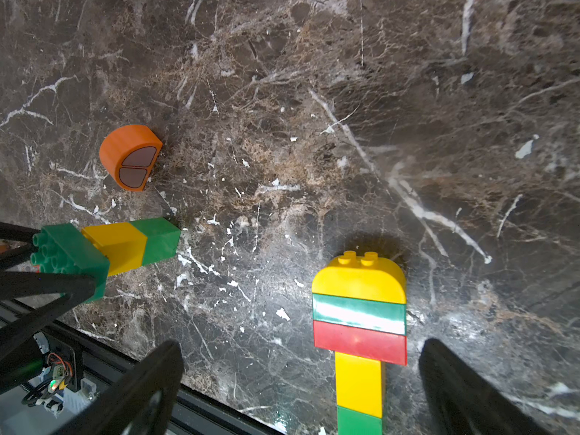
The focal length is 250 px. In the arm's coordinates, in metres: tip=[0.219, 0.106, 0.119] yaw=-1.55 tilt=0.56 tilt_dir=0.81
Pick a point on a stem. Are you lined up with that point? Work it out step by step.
Stem: pixel (358, 383)
Spot straight below the gripper: (351, 282)
Gap right in the image ≈ 0.006 m
Gap up in the image ≈ -0.066 m
Image right, in the arm's axes = (cos(yaw), sin(yaw)) = (cos(-1.55), sin(-1.55)) = (0.021, -1.000)
Image up, in the arm's axes = (-sin(yaw), cos(yaw)) = (1.000, 0.021)
Move = gap right × image right + gap up × image up = 0.006 × (0.021, -1.000) + (-0.066) × (1.000, 0.021) = (-0.066, -0.007) m
Goal = tip + move = (0.219, 0.106) + (-0.066, -0.007) = (0.153, 0.099) m
Length of the move = √((-0.066)² + (-0.007)²) = 0.066 m
Lined up (within 0.02 m)? 0.066 ≥ 0.02, so no
